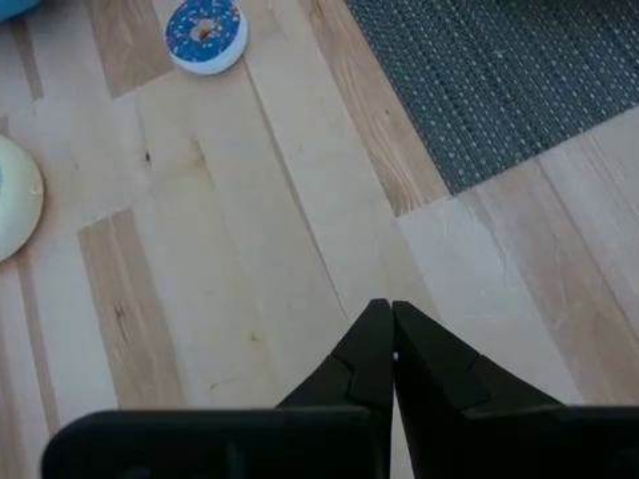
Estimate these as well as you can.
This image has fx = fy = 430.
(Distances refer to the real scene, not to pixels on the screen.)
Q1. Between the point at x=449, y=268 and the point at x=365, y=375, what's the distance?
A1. 159 mm

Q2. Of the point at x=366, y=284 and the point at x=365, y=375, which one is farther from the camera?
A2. the point at x=366, y=284

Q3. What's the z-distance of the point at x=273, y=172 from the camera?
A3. 247 mm

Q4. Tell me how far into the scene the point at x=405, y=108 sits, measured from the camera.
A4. 237 mm

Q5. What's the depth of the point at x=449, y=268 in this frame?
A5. 214 mm

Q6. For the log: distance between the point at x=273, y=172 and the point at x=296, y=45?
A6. 81 mm

